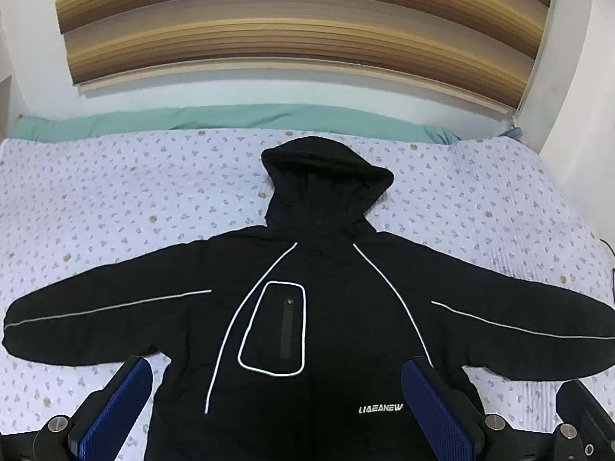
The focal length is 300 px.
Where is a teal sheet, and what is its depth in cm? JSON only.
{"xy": [325, 119], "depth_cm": 76.5}
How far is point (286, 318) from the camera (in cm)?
51.1
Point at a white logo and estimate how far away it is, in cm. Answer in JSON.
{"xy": [379, 406], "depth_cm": 41.7}
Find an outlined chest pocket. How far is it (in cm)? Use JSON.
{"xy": [273, 341], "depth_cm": 48.8}
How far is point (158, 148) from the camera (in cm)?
73.0
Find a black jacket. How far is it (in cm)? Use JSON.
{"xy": [287, 452], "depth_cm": 37.4}
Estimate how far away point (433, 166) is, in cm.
69.4
